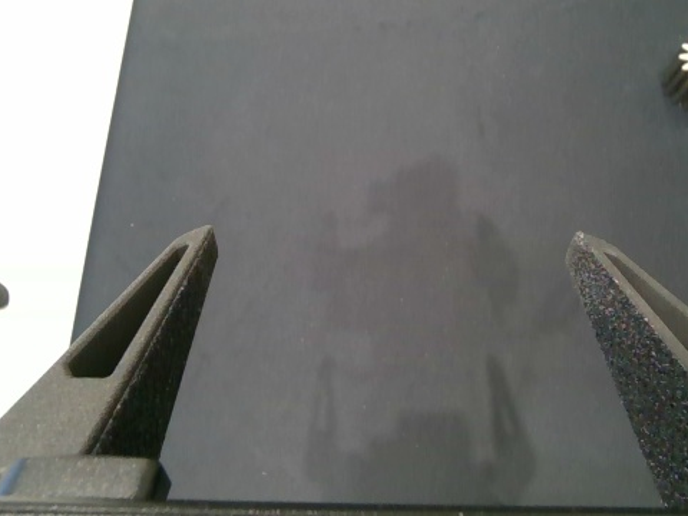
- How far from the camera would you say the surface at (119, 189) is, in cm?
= 36.8
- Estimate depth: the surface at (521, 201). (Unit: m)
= 0.310
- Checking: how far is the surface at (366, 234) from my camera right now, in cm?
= 32.2
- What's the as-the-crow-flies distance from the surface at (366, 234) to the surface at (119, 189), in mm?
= 200
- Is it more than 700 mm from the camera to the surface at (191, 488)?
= No
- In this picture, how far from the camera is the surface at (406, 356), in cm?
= 29.5
